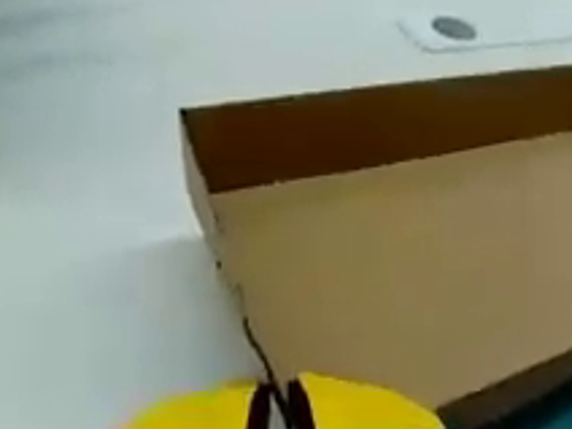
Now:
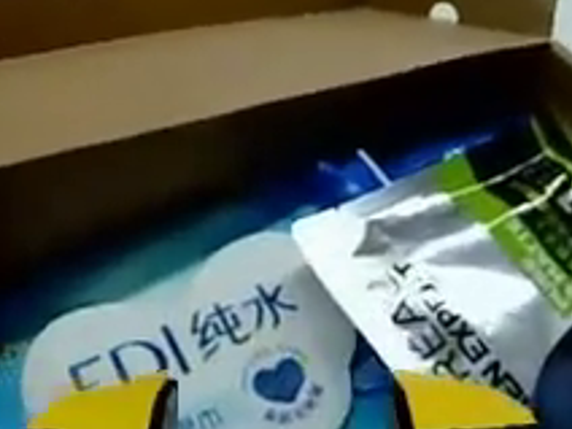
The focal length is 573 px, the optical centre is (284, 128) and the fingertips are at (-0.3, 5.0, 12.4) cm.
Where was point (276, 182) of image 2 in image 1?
out of view
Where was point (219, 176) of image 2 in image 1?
out of view
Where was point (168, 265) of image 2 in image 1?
out of view
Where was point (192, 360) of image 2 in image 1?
out of view
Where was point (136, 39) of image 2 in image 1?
[450, 156]
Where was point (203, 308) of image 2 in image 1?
out of view
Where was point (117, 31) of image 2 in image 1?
[433, 147]
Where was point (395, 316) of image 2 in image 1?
out of view
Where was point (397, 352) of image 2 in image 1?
out of view
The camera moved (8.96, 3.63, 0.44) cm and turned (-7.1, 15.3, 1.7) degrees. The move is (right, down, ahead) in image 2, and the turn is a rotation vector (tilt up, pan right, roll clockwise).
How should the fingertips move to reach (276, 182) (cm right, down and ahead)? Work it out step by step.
In image 1: out of view, so can't triangulate
Depth by eye ≈ 20.1 cm
Right of the camera = (x − centre x) × depth / focal length = (276 − 284) × 20.1 / 573 = -0.3 cm
Down from the camera = (y − centre y) × depth / focal length = (182 − 128) × 20.1 / 573 = 1.9 cm
Offset = (right, down, depth) − fingertips = (-0.3, 1.9, 20.1) − (-0.3, 5.0, 12.4) = (0.0, -3.1, 7.7) cm
Between the fingers? no
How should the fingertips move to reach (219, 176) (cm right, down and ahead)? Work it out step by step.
In image 1: out of view, so can't triangulate
Depth by eye ≈ 18.8 cm
Right of the camera = (x − centre x) × depth / focal length = (219 − 284) × 18.8 / 573 = -2.1 cm
Down from the camera = (y − centre y) × depth / focal length = (176 − 128) × 18.8 / 573 = 1.6 cm
Offset = (right, down, depth) − fingertips = (-2.1, 1.6, 18.8) − (-0.3, 5.0, 12.4) = (-1.8, -3.4, 6.4) cm
Between the fingers? no
